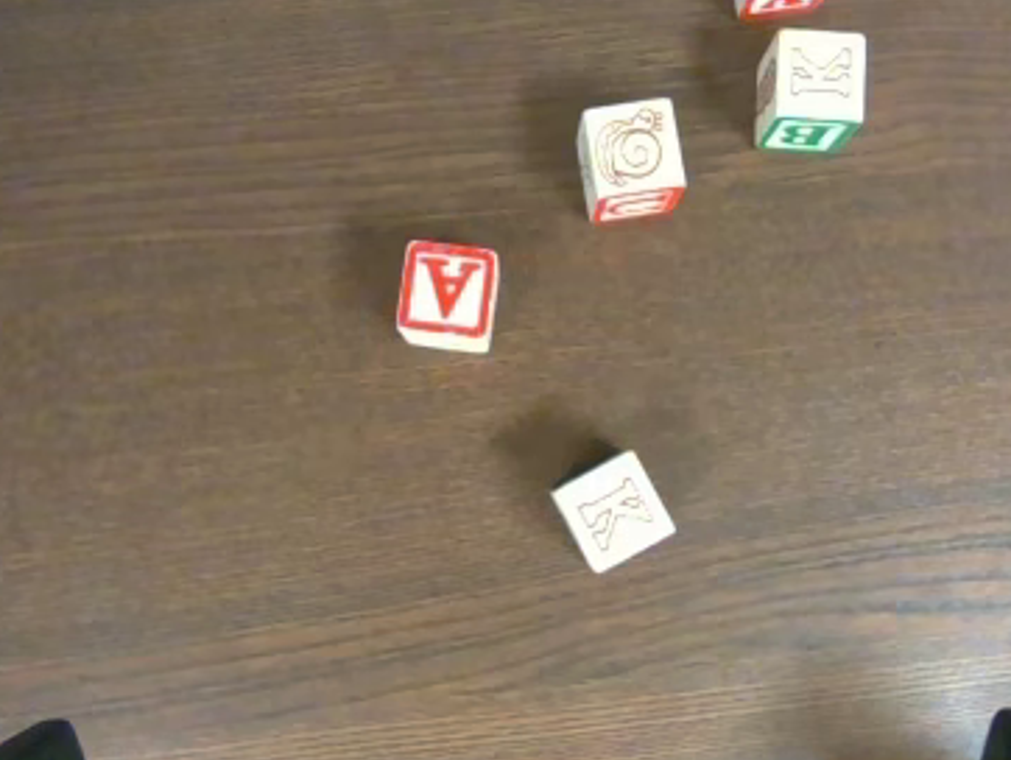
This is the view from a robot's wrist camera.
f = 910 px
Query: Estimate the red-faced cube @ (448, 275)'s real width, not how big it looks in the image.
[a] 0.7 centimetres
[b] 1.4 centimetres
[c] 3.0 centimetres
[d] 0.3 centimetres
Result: c
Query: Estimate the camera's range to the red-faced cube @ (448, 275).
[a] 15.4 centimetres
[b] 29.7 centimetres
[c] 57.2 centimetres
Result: b
